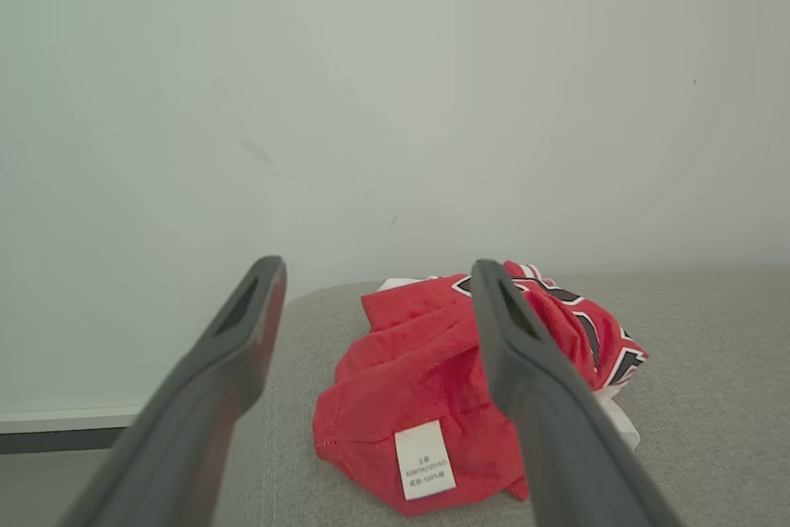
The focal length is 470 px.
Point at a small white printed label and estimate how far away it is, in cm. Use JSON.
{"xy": [427, 475], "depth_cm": 23.2}
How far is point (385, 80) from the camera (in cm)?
52.2
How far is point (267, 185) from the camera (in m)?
0.550
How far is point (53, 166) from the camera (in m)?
0.501
